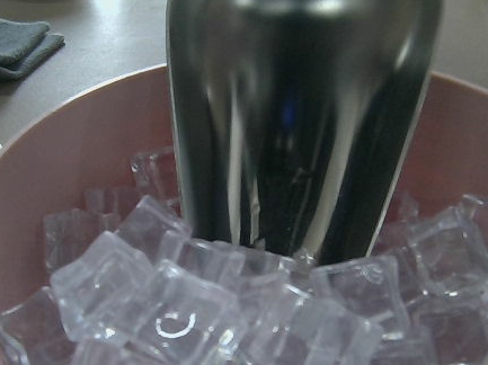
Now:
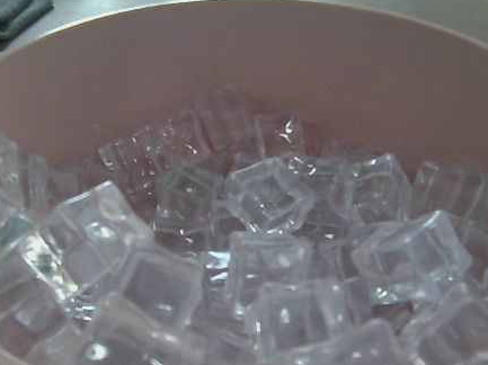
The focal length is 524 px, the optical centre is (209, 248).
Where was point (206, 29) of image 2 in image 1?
hidden
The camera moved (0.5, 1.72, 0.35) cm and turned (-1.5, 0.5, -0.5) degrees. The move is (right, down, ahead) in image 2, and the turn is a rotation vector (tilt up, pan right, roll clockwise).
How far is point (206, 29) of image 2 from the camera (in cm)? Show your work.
In image 1: hidden, so can't triangulate
Estimated depth ≈ 22.9 cm
